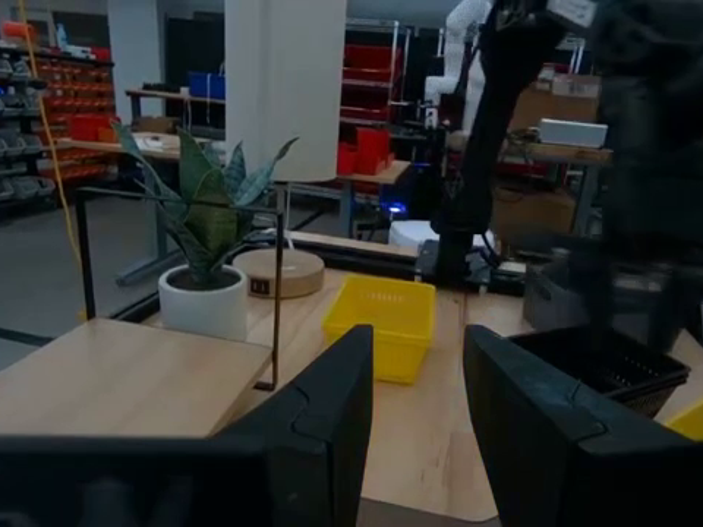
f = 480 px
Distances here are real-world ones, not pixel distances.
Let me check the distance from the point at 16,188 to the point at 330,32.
Estimated: 4024 mm.

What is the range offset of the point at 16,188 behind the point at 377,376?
The point at 16,188 is 3253 mm farther back.

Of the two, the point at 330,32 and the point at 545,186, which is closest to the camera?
It looks like the point at 330,32 is nearer.

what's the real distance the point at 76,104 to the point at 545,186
3719 mm or so.

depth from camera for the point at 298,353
Roughly 566 mm from the viewpoint.

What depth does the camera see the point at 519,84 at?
Maybe 590 mm.

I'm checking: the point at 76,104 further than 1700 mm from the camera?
Yes

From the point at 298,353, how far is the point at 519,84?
Straight line: 435 mm.

